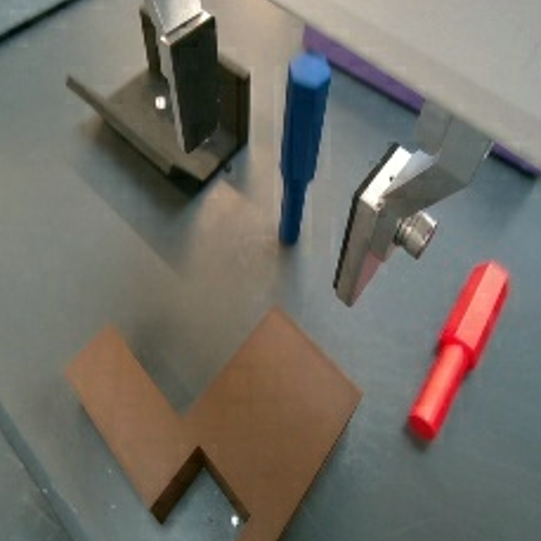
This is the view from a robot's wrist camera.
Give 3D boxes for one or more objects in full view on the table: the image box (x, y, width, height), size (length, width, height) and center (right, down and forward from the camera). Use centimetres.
1. red plastic peg: [409, 262, 101, 177]; [10.2, 2.3, 2.0]; [11.3, 3.6, 22.9] cm

